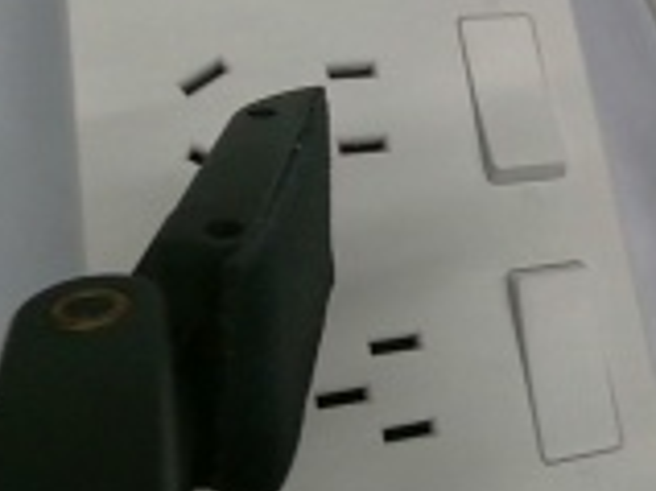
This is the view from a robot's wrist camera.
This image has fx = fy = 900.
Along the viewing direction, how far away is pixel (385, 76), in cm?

14cm.

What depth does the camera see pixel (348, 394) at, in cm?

13cm.

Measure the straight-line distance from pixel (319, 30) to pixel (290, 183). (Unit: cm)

6cm.

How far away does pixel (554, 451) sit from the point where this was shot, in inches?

5in.

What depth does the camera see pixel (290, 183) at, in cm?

9cm.

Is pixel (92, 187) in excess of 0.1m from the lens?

Yes.

